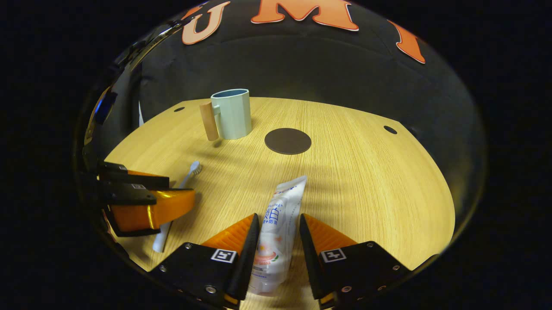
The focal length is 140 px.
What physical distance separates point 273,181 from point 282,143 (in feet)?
0.32

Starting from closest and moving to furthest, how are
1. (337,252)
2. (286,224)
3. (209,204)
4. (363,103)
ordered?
(337,252) < (286,224) < (209,204) < (363,103)

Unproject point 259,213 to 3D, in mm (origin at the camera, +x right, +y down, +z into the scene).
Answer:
(-21, 74, 152)

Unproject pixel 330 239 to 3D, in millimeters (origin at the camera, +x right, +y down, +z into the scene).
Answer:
(43, 73, 87)

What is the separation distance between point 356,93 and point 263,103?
33.4cm

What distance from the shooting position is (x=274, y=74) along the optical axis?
402mm

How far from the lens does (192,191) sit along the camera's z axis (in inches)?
5.52

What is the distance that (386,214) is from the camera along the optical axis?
5.36 inches

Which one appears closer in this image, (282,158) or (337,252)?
(337,252)

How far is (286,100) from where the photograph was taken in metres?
0.46

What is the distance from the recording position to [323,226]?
4.37 inches

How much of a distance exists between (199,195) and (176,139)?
0.22 metres

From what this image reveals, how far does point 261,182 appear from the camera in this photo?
188 millimetres

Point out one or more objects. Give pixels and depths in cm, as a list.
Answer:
- toothpaste tube [280, 215]: 12.9 cm
- toothbrush [194, 168]: 18.5 cm

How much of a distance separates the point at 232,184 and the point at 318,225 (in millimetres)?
129

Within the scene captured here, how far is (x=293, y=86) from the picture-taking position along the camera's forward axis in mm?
428

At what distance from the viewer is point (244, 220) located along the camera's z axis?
125mm

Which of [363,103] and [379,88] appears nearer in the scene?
[379,88]
